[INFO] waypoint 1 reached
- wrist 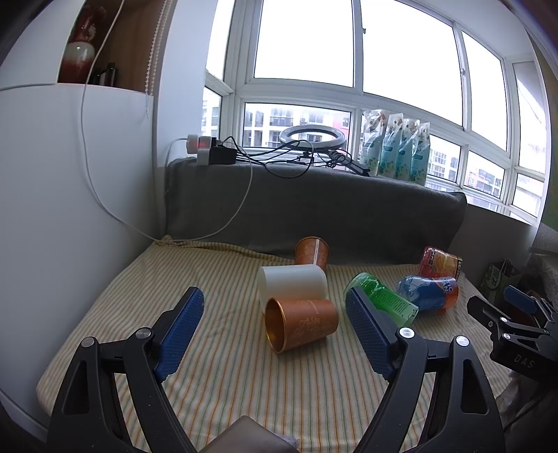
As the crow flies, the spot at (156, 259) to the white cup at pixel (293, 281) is 0.323 m.
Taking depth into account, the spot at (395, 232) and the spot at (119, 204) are 0.676 m apart.
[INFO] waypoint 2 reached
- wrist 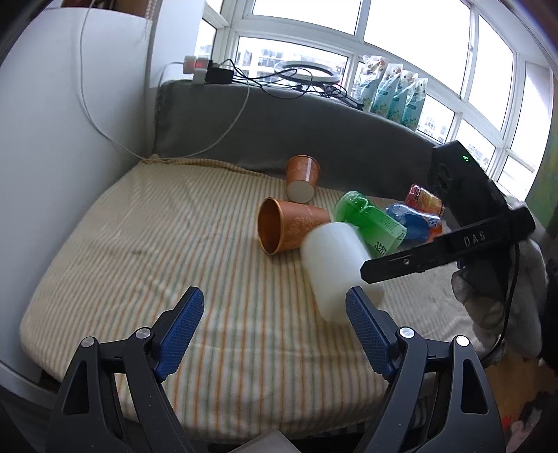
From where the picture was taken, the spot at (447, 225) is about 0.461 m away.
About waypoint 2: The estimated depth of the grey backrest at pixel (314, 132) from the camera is 0.462 m.
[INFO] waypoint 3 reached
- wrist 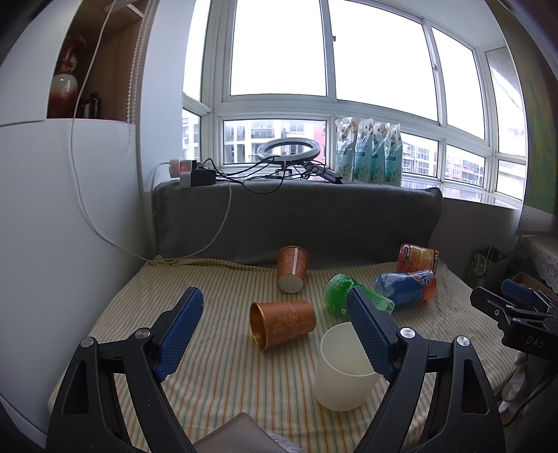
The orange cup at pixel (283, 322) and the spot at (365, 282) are 0.262 m apart.
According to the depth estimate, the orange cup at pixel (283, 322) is 0.275 m from the camera.
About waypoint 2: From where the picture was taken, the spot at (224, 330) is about 0.190 m away.
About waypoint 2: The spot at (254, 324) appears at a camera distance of 0.203 m.
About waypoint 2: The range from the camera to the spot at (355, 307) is 0.102 m.
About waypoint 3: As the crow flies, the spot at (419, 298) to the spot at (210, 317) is 0.399 m.
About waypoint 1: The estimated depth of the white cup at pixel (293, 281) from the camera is 0.303 m.
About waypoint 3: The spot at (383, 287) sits 0.348 m from the camera.
